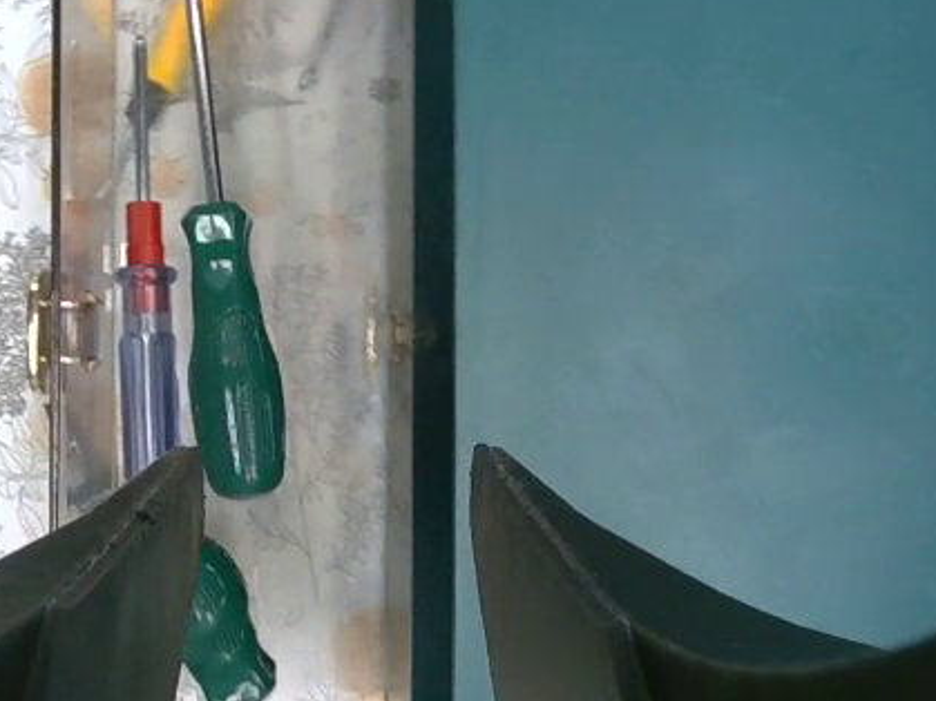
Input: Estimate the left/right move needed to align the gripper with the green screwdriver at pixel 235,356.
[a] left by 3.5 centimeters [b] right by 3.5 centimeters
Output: a
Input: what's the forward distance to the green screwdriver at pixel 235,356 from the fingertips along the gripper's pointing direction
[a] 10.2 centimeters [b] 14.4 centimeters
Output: a
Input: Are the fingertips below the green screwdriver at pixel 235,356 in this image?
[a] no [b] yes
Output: b
